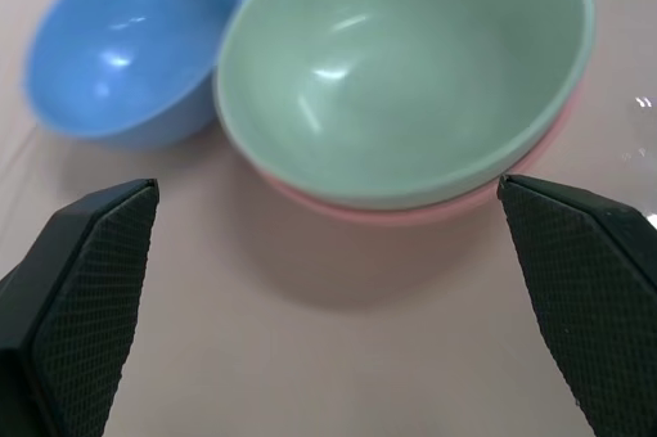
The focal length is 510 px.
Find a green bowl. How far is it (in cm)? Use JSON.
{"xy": [413, 48], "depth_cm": 25.3}
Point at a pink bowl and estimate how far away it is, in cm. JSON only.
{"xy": [444, 211], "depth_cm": 18.4}
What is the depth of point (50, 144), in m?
0.330
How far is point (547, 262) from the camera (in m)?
0.085
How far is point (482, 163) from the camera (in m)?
0.164
